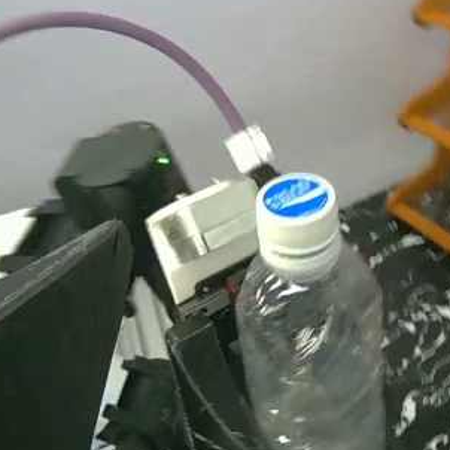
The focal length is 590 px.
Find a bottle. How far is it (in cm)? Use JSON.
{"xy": [309, 312], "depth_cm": 22.7}
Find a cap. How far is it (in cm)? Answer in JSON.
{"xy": [298, 219], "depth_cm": 20.2}
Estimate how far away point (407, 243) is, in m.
0.811
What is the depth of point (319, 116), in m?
0.859
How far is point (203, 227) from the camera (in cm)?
27.3
